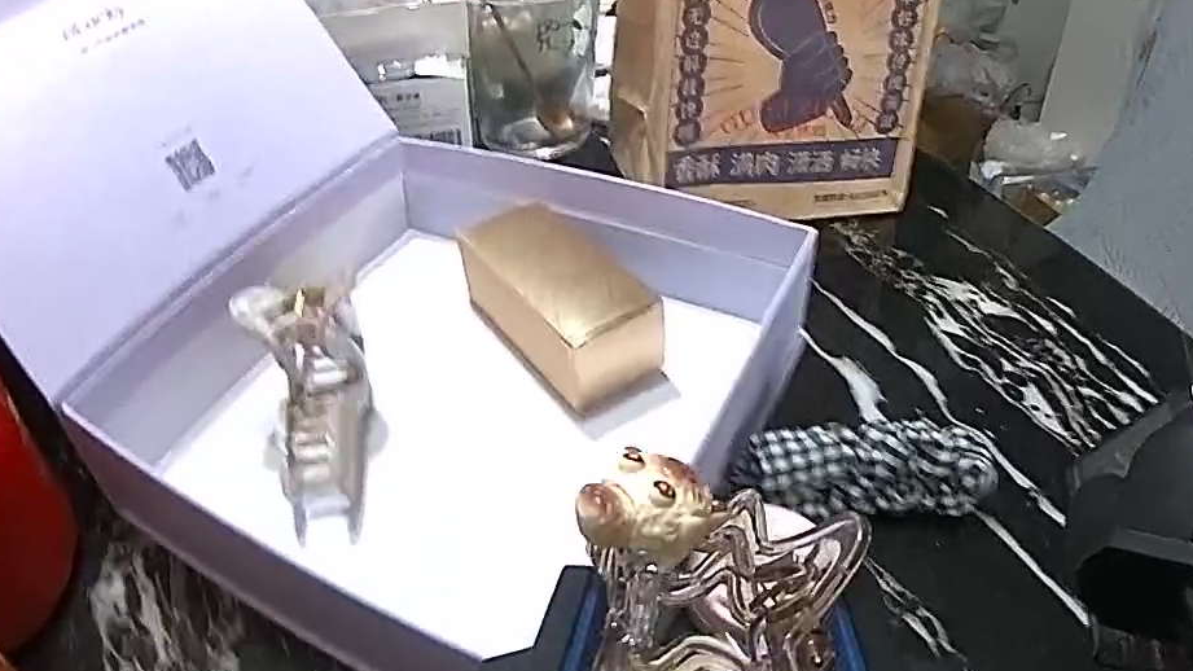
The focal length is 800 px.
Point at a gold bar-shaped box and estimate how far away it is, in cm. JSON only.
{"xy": [562, 318], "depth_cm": 30.0}
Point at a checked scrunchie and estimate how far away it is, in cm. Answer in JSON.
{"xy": [877, 468], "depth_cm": 27.7}
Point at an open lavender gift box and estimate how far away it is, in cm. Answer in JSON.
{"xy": [295, 560], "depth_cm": 19.2}
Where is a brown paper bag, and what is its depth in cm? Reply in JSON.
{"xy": [786, 1], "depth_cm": 35.3}
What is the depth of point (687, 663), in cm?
10.2
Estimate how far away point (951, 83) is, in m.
1.872
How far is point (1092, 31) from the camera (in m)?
1.523
